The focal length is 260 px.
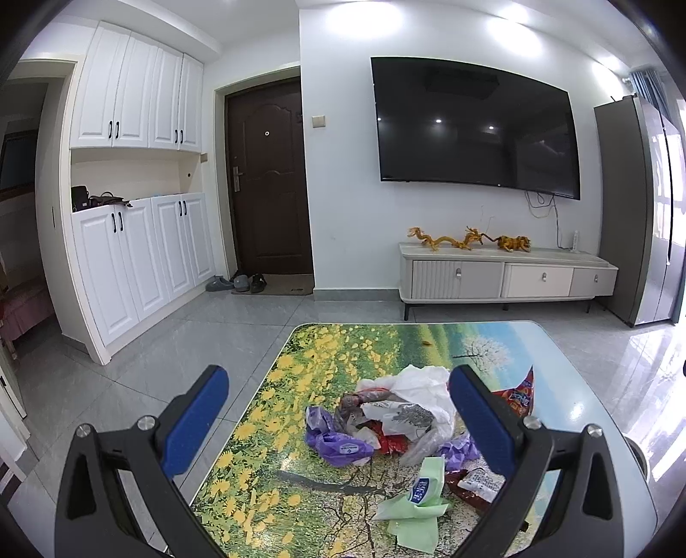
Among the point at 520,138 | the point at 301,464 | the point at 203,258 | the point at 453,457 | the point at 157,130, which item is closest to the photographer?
the point at 453,457

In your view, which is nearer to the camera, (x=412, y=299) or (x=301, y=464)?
(x=301, y=464)

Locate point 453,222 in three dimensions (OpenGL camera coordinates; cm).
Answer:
(74.7, 43.7, -157.3)

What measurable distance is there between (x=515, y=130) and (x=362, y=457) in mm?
1958

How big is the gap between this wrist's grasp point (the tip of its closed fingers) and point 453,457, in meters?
0.213

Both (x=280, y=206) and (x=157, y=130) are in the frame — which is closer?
(x=157, y=130)

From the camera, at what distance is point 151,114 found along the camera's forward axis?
129.4cm

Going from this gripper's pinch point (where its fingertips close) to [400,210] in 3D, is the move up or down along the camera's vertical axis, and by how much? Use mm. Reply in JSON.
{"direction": "up", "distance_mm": 544}

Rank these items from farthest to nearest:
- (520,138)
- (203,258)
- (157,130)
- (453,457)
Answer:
(203,258) > (157,130) > (520,138) > (453,457)

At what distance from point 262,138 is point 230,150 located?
0.370 metres

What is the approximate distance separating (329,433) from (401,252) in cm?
131.5

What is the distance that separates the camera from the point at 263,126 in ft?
6.916

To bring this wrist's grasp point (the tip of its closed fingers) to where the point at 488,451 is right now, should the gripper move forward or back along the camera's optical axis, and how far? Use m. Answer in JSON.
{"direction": "back", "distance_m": 0.065}

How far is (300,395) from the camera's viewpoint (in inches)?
15.11

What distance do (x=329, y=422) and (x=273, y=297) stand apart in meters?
1.845

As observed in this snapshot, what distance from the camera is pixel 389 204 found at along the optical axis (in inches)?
63.53

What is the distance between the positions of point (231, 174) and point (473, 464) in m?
2.791

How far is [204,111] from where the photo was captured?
6.211 feet

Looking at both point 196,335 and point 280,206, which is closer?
point 196,335

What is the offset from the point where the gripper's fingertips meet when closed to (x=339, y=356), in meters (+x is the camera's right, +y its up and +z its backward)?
(0.001, -0.090, -0.351)

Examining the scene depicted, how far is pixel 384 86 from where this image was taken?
50.11 inches

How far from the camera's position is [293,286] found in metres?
2.232

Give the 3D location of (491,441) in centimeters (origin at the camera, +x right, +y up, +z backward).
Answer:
(5.0, -4.9, -6.5)

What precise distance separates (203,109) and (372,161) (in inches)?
72.94

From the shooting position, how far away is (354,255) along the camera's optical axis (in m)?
1.778

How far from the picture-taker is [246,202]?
2394 mm

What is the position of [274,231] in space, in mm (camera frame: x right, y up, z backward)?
(-623, 551, -2438)
